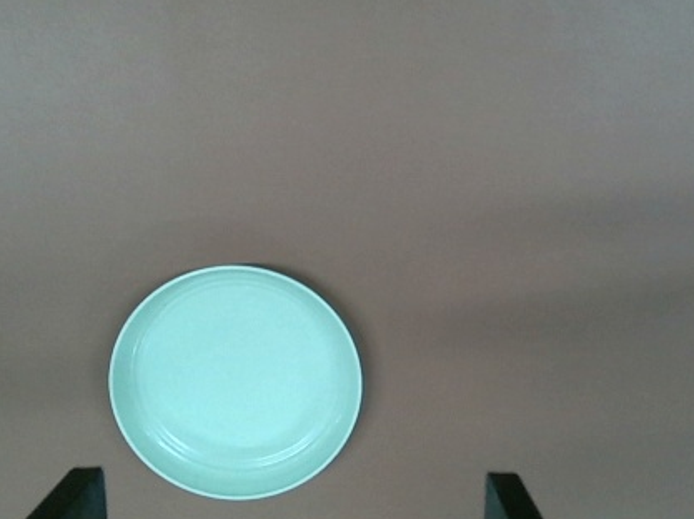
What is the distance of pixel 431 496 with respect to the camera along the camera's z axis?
0.566 metres

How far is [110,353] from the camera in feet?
1.728

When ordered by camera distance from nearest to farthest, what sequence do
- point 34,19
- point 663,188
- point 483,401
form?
point 34,19 < point 663,188 < point 483,401

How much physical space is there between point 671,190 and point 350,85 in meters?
0.267

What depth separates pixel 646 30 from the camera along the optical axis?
1.576ft

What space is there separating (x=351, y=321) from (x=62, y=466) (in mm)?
280

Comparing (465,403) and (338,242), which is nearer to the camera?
(338,242)

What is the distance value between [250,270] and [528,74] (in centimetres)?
25.8

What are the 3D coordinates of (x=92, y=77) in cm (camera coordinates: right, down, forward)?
(-19.0, -13.6, 47.6)

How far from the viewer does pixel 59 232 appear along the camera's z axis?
50.2cm

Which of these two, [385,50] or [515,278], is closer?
[385,50]

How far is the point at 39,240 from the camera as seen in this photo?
503mm

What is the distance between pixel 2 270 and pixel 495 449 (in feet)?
1.423

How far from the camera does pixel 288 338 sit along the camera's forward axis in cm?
52.4

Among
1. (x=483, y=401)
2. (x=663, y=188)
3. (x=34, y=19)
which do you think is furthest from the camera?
(x=483, y=401)

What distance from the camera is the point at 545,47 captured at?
1.578 ft

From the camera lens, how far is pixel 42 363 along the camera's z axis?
527 mm

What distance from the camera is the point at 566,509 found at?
0.573m

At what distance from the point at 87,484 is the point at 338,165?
382 mm

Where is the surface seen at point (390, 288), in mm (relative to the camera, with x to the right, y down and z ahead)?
(35, 23, 521)

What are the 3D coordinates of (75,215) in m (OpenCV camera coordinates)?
(-0.212, -0.034, 0.500)

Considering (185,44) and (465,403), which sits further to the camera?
(465,403)

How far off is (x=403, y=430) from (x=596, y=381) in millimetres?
168
